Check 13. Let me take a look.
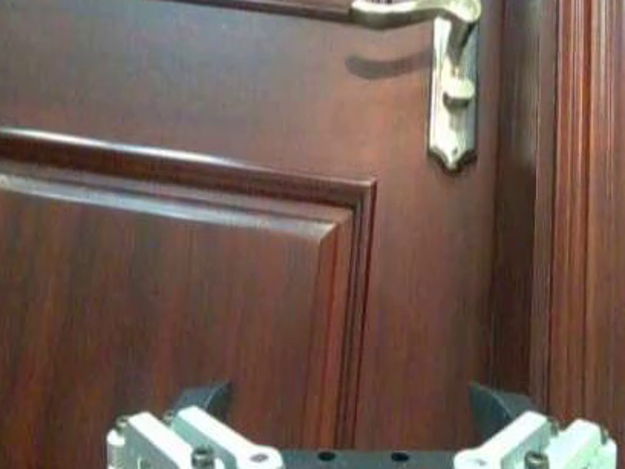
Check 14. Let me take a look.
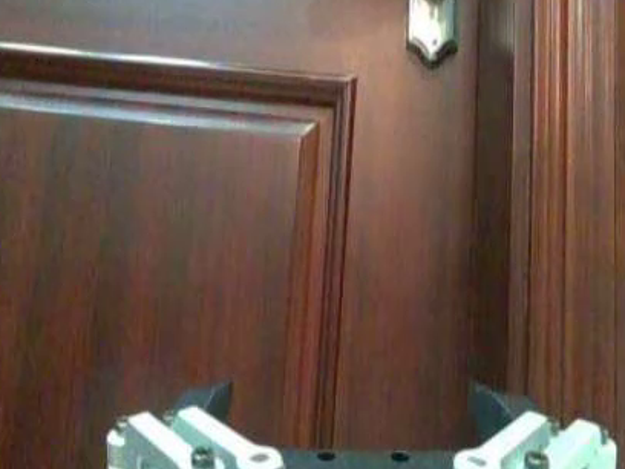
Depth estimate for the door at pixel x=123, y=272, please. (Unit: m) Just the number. 0.429
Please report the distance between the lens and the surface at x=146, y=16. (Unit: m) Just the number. 0.450
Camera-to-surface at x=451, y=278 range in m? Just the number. 0.420
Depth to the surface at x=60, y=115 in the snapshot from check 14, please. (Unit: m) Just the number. 0.444
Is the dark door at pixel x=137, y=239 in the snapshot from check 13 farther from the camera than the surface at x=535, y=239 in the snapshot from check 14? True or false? true
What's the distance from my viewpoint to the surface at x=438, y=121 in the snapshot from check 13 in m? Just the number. 0.446
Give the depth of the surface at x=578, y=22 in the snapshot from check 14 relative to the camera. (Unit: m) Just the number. 0.346
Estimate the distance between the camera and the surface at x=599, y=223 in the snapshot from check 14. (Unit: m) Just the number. 0.326
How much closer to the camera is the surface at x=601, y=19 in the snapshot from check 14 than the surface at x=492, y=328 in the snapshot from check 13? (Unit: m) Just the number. 0.080
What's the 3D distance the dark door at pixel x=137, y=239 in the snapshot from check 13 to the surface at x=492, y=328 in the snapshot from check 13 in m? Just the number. 0.316
